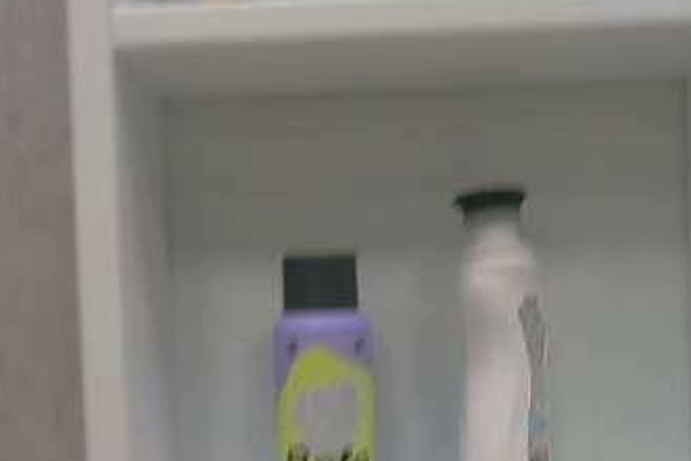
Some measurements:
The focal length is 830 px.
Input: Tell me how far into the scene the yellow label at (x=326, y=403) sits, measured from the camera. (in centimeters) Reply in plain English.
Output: The yellow label at (x=326, y=403) lies at roughly 35 cm from the camera.
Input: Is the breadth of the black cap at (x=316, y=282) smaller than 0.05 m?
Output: Yes
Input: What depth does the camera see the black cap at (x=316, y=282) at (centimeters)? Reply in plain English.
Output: The z-distance from the camera to the black cap at (x=316, y=282) is 36 cm.
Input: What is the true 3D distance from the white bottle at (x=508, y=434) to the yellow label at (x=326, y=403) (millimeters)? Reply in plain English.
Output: Measured point to point, the white bottle at (x=508, y=434) and the yellow label at (x=326, y=403) are 79 mm apart.
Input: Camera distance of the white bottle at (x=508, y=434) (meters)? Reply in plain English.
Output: The distance between the lens and the white bottle at (x=508, y=434) is 0.35 m.
